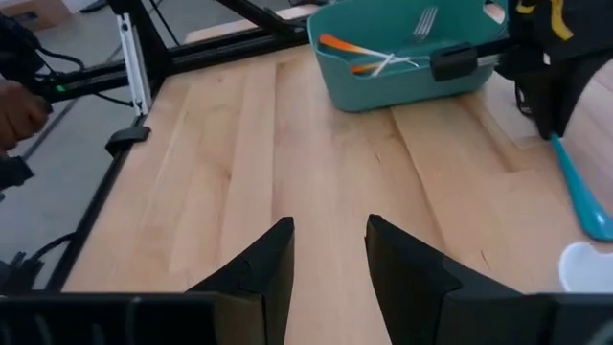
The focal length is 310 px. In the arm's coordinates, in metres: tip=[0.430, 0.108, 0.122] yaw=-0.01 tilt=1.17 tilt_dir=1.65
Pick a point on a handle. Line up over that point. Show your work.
Handle: pixel (579, 195)
Spot straight below the gripper: (363, 344)
Offset right in the image: about 0.176 m
Offset up in the image: about 0.090 m
Image right, in the arm's axes = (cos(yaw), sin(yaw)) = (cos(-0.01), sin(-0.01)) = (1.000, -0.010)
Image up, in the arm's axes = (-sin(yaw), cos(yaw)) = (0.010, 1.000)
Move = offset right * image right + offset up * image up = 0.176 * (1.000, -0.010) + 0.090 * (0.010, 1.000) = (0.177, 0.088) m
Target = tip + move = (0.430, 0.108) + (0.177, 0.088) = (0.607, 0.196) m
Distance to move = sqrt(0.177^2 + 0.088^2) = 0.198 m
Lined up before the move (within 0.02 m)? 0.198 >= 0.02, so no
